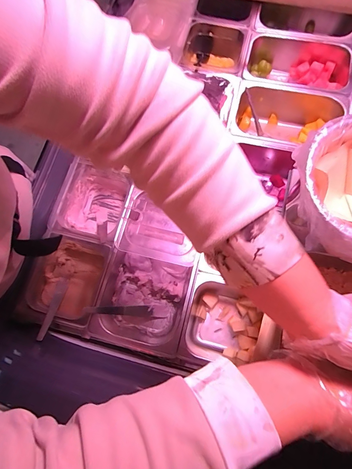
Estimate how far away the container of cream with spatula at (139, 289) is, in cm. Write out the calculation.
Opposite edges: (152, 258), (129, 349)
True span: about 19.8 cm
Apparent span = sqrt((152 - 129)^2 + (349 - 258)^2) = 94 px
Focal length: about 270 px
Distance from the camera = focal length * true span / apparent span = 270 * 19.8 / 94 = 56.9 cm
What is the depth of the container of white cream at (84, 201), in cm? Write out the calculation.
Opposite edges: (87, 161), (65, 235)
True span: about 18.0 cm
Apparent span = sqrt((87 - 65)^2 + (235 - 161)^2) = 77 px
Distance from the camera = focal length * true span / apparent span = 270 * 18.0 / 77 = 63.1 cm
